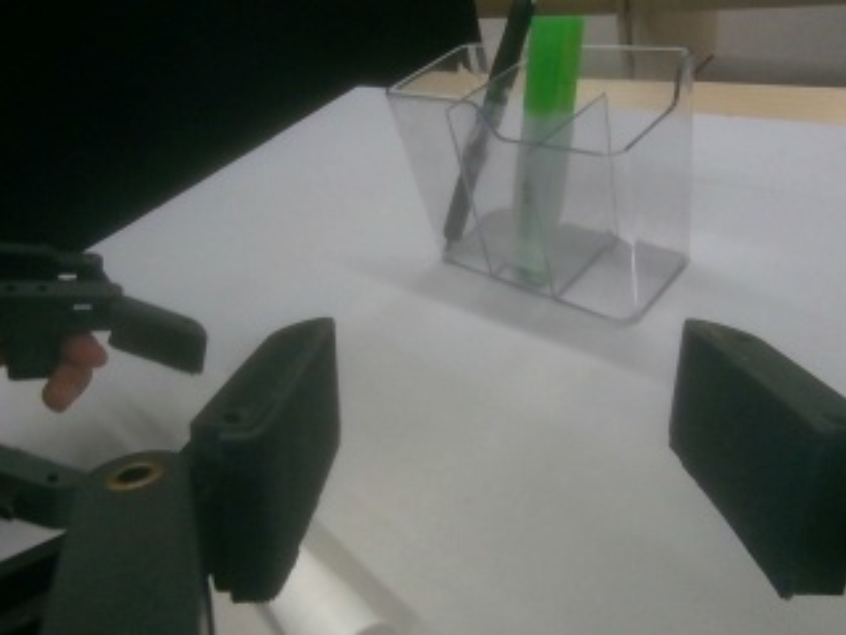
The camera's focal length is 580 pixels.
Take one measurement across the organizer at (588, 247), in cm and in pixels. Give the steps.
Actual size: about 13.3 cm
Edge pixels: (415, 182), (687, 185)
Size in the image = sqrt((687 - 415)^2 + (185 - 182)^2) = 272 px
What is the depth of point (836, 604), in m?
0.163
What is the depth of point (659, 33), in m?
1.792
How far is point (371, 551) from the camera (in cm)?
21.2
